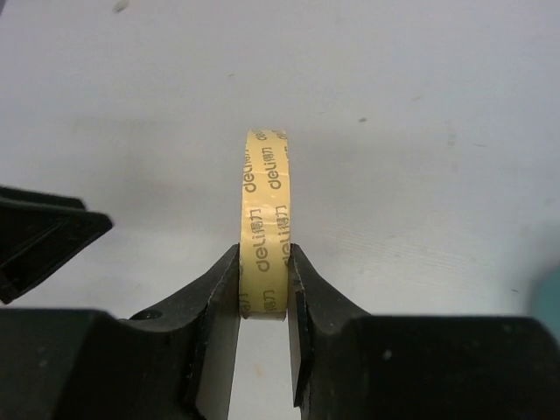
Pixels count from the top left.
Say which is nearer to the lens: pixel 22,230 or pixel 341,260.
Pixel 22,230 is closer.

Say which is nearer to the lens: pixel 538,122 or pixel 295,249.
Pixel 295,249 is closer.

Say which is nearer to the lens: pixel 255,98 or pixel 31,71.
Pixel 255,98 is closer.

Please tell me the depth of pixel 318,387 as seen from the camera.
I'd say 6.3 centimeters.

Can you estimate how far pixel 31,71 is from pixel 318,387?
The distance is about 75.7 centimeters.

